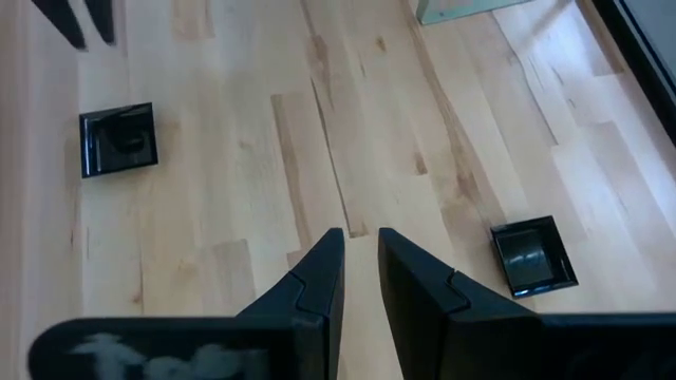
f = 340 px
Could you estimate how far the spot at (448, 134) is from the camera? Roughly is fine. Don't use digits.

Thirty-four centimetres

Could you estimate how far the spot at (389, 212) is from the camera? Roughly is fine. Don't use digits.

Thirty-one centimetres

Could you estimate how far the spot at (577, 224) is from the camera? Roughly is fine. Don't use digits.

Thirty-two centimetres

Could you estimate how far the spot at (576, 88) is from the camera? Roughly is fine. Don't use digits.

Thirty-seven centimetres

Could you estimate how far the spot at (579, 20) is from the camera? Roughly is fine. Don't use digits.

Forty centimetres

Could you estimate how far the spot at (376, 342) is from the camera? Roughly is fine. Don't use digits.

Twenty-eight centimetres

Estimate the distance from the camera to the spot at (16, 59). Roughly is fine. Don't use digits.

Thirty-three centimetres

